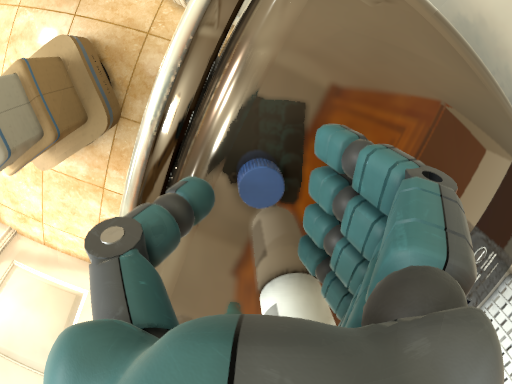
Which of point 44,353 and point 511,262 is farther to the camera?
point 44,353

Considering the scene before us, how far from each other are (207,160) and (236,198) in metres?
0.042

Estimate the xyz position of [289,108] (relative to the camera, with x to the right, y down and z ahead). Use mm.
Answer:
(26, -65, 192)

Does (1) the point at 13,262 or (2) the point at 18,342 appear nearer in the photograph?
(2) the point at 18,342

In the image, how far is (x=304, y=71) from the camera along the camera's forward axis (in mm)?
180

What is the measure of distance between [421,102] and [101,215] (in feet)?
5.091

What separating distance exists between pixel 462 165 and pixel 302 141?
0.665 ft

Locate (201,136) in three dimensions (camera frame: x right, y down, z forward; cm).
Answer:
(-4.4, -4.5, 20.3)

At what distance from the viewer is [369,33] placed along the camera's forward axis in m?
0.167

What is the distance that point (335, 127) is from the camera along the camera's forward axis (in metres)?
0.139

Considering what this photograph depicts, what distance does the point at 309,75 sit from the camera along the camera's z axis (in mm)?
181

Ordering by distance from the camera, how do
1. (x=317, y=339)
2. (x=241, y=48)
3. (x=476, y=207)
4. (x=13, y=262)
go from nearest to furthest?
(x=317, y=339) < (x=241, y=48) < (x=476, y=207) < (x=13, y=262)

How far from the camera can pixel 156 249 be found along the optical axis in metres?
0.121

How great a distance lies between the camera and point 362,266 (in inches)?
4.90

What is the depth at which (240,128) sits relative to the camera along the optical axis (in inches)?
7.71

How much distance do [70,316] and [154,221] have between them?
152.0 cm

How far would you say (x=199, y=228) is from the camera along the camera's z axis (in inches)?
9.17

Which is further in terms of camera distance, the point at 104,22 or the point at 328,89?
the point at 104,22

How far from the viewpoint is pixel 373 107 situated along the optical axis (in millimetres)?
196

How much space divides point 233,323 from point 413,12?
25.8cm

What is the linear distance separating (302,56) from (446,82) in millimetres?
151

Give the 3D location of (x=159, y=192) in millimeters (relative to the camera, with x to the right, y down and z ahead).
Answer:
(-100, 1, 254)

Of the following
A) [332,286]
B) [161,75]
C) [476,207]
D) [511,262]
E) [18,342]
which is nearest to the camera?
[332,286]
